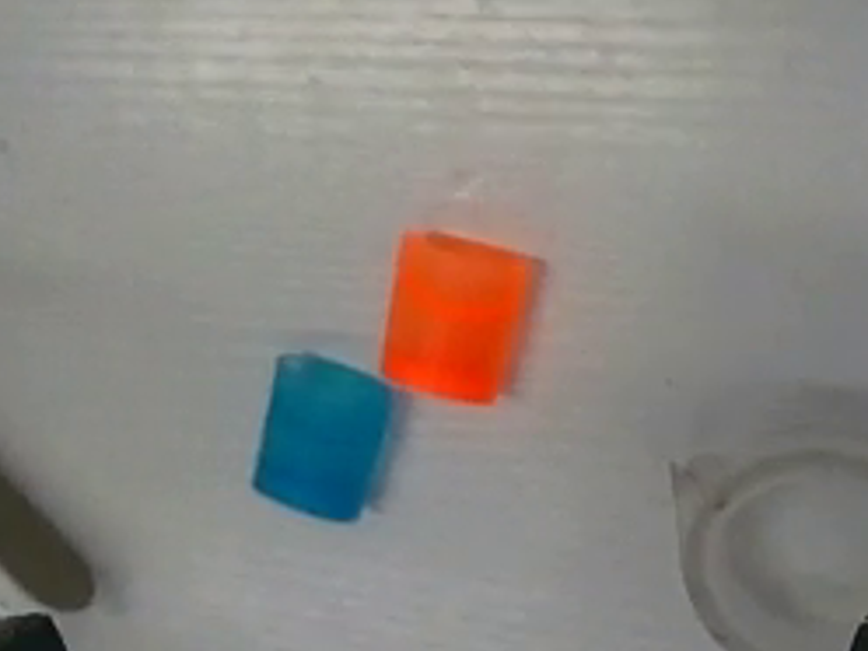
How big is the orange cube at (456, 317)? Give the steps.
Physical size: about 3.3 cm
Edges: (437, 395), (476, 239)
Size in the image = sqrt((476 - 437)^2 + (395 - 239)^2) = 161 px
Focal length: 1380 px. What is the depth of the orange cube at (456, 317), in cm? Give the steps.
Distance from the camera = focal length * physical size / size in the image = 1380 * 3.3 / 161 = 28.3 cm
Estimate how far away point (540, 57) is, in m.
0.269
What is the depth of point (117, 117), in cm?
29.7
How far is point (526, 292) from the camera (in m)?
0.283
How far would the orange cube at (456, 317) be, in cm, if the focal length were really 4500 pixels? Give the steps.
Distance from the camera = focal length * physical size / size in the image = 4500 * 3.3 / 161 = 92.2 cm
